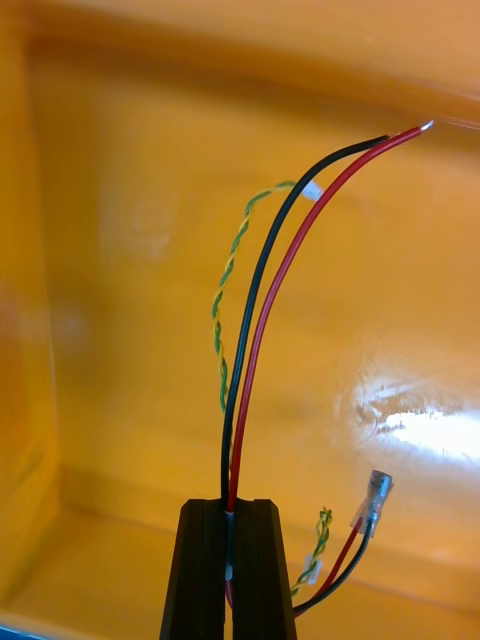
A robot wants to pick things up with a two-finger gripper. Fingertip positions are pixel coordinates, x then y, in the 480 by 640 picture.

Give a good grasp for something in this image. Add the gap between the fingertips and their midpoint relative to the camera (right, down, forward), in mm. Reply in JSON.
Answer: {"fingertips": [[263, 219], [330, 258]], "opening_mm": 30, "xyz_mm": [25, -31, 150]}

